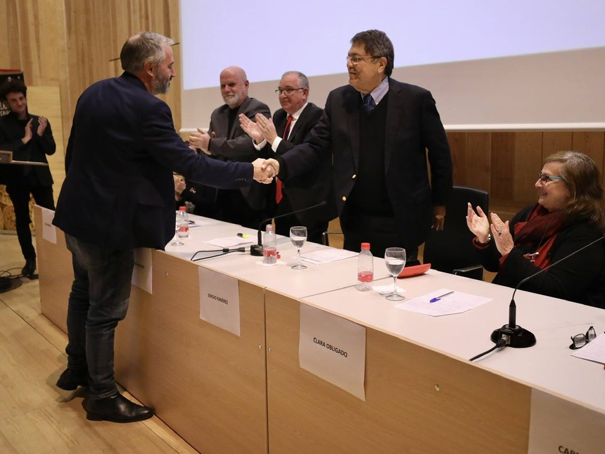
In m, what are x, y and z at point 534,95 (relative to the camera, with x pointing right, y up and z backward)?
(1.22, 0.69, -3.01)

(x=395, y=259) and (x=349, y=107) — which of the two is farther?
(x=349, y=107)

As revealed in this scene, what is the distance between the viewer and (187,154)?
2.28 metres

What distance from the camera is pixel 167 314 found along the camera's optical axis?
2384 millimetres

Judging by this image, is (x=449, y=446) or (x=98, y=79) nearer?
(x=449, y=446)

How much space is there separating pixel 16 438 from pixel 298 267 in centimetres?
138

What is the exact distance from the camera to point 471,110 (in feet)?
10.9

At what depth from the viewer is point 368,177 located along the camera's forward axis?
8.91 feet

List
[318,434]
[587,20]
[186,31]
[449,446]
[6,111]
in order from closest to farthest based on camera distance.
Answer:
[449,446] → [318,434] → [587,20] → [186,31] → [6,111]

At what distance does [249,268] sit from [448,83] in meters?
1.91

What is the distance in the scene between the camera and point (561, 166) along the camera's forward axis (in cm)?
207

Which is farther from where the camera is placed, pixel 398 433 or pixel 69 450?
pixel 69 450

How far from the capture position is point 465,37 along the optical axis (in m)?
3.23

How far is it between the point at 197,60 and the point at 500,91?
10.4 ft

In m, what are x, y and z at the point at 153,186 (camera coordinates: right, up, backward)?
(-0.59, 0.16, -2.29)

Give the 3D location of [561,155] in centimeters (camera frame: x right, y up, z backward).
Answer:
(95, 26, -210)

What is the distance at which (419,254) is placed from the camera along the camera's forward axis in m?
4.44

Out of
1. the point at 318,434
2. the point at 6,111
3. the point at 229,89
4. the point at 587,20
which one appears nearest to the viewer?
the point at 318,434

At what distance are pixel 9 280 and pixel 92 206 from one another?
290 centimetres

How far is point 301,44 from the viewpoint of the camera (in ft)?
13.8

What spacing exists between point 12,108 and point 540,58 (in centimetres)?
403

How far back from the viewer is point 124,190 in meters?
2.23

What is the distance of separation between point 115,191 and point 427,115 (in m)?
1.42
